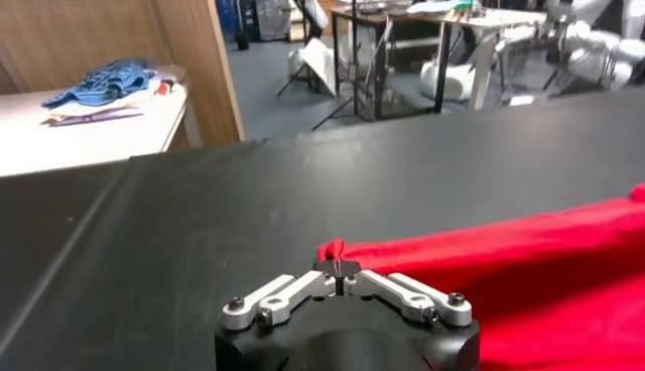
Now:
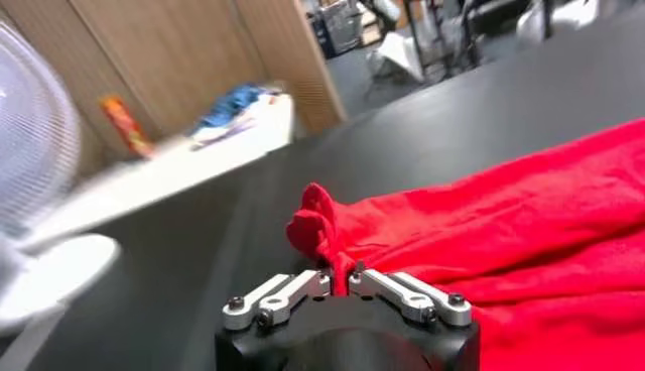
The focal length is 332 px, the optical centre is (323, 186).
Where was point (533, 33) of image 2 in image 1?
[431, 82]
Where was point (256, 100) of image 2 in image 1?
[143, 85]
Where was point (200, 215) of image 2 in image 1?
[24, 220]
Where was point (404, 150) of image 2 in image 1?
[265, 199]
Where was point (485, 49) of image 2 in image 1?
[392, 82]
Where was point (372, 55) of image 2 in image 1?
[293, 55]
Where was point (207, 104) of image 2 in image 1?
[86, 68]
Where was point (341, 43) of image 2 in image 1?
[267, 31]
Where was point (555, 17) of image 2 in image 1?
[447, 74]
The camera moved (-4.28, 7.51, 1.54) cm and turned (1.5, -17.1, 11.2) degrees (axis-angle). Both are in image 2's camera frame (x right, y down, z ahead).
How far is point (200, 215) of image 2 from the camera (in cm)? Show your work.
In image 1: (24, 220)
Lens distortion: small
Corrected for the turn = (24, 220) rotated by (-1.5, 17.1, -11.2) degrees = (178, 261)
Shift in y = 261 - 215 = 46 px
Pixels from centre = 261 - 186 = 75 px
Depth = (focal length · move down - pixels from centre · move ahead) / shift = (332 · 7.51 - 75 · 1.54) / 46 = (2493.32 - 115.5) / 46 = 2377.82 / 46 = 51.7 cm
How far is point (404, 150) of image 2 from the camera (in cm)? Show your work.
In image 1: (265, 199)
Lens distortion: small
Corrected for the turn = (265, 199) rotated by (-1.5, 17.1, -11.2) degrees = (369, 209)
Shift in y = 209 - 150 = 59 px
Pixels from centre = 209 - 186 = 23 px
Depth = (focal length · move down - pixels from centre · move ahead) / shift = (332 · 7.51 - 23 · 1.54) / 59 = (2493.32 - 35.42) / 59 = 2457.9 / 59 = 41.7 cm
